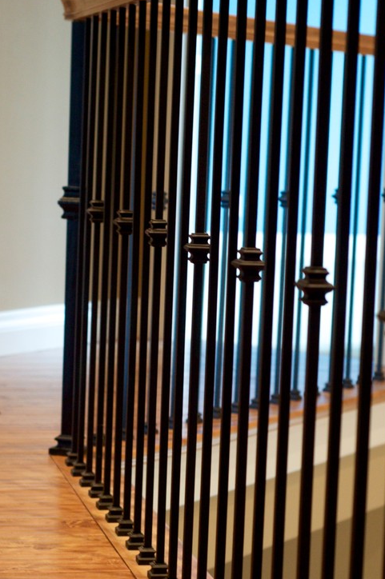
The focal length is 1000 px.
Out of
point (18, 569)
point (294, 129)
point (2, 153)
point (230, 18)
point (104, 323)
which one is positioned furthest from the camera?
point (2, 153)

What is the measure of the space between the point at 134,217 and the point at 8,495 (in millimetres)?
738

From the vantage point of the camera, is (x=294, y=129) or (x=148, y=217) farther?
(x=148, y=217)

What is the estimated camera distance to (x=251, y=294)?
1508mm

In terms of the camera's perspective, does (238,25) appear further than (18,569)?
No

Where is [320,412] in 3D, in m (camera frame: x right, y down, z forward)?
(0.43, 0.42, 3.36)

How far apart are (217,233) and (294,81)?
0.33 meters

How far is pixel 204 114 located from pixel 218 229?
0.22m

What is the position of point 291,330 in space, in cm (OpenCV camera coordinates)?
(14, 6, 139)

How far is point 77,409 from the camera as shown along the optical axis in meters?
2.52

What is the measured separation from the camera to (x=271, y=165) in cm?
142

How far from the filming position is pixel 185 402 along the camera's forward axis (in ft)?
11.1

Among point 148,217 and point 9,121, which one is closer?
point 148,217

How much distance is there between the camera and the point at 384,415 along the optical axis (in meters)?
3.76

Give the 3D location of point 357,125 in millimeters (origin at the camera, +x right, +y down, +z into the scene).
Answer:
(675, -673, 4086)

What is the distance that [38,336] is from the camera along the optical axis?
422 cm

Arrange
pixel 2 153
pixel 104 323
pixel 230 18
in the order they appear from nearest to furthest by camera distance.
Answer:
pixel 104 323
pixel 230 18
pixel 2 153

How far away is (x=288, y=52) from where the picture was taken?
12.3 feet

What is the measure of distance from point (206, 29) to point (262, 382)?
612 mm

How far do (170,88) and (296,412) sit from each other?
175 centimetres

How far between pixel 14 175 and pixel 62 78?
47 cm

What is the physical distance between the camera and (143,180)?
210cm

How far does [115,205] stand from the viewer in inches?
87.9
